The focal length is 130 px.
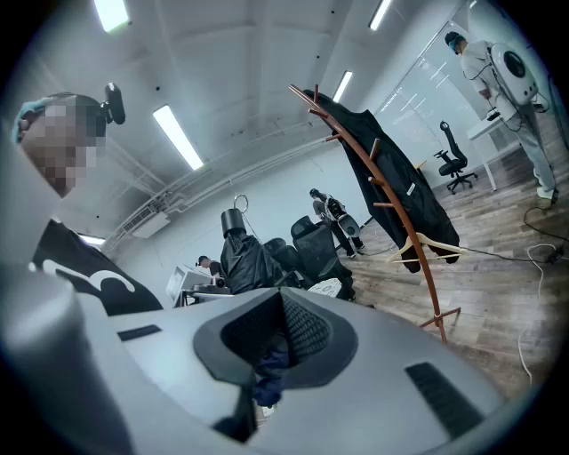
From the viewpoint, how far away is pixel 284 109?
112.54 inches

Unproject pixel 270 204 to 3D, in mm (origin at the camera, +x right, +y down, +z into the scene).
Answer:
(-338, -498, 3241)

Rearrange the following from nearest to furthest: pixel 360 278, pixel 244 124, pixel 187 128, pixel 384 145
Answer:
pixel 384 145
pixel 360 278
pixel 187 128
pixel 244 124

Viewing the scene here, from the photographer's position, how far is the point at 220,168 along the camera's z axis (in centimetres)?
291.1

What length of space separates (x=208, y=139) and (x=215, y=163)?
0.59 meters

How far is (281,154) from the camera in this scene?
320.8 centimetres

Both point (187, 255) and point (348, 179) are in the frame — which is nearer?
point (187, 255)

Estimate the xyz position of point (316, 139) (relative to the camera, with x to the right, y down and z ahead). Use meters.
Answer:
(0.929, -2.516, 3.520)

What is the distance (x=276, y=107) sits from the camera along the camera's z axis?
2715 mm

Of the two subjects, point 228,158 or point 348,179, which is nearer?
point 228,158

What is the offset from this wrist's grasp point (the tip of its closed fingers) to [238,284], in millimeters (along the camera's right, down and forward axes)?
(-54, 27, 59)

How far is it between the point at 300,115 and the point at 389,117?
96.70 inches

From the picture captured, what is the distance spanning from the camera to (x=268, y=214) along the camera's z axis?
319.7 cm

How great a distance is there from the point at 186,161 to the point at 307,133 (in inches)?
128.74

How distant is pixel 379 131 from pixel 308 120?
4.18 m

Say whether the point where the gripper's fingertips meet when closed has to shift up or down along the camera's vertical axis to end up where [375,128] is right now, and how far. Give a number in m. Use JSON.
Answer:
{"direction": "up", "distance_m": 0.466}

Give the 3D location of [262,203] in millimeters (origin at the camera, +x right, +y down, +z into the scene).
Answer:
(-531, -540, 3215)

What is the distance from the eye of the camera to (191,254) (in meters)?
2.78

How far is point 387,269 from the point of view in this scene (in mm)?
1408

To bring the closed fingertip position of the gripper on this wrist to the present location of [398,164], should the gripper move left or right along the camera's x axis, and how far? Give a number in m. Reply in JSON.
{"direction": "right", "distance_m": 0.466}

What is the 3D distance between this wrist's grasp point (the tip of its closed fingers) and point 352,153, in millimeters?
643

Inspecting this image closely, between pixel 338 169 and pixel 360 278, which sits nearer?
pixel 360 278

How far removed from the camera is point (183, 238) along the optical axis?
9.169 ft

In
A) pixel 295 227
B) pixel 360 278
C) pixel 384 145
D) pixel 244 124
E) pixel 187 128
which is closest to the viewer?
pixel 384 145

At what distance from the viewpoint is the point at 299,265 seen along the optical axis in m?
1.66

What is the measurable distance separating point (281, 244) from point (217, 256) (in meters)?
2.00

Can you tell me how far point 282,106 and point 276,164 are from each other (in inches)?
61.12
